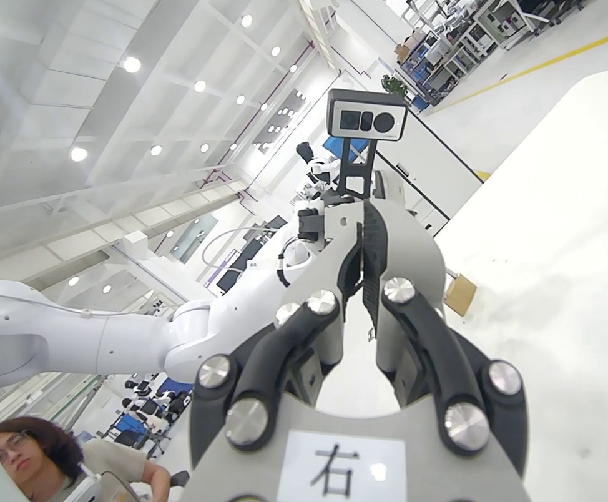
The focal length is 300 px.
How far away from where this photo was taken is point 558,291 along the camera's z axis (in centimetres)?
26.4

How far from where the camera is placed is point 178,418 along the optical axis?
17.393ft

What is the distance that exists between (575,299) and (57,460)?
1180 millimetres

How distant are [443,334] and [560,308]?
10.60 inches

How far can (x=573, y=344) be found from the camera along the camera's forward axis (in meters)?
0.224

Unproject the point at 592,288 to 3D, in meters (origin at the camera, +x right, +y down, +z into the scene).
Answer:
(0.256, 0.036, 0.232)

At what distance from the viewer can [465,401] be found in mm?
67

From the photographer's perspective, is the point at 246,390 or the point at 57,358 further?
the point at 57,358

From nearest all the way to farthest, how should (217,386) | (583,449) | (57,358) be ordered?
(217,386) < (583,449) < (57,358)

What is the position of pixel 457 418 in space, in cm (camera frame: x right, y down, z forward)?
(3.4, 3.7, 6.4)

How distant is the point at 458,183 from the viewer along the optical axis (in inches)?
77.13

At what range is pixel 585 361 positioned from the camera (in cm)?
20.7

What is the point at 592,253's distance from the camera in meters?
0.250

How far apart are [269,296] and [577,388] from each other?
35.6cm

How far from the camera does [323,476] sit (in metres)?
0.063

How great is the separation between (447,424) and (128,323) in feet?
1.768

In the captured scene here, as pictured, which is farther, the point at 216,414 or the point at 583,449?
the point at 583,449

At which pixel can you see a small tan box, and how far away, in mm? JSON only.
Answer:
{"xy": [460, 293], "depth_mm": 382}
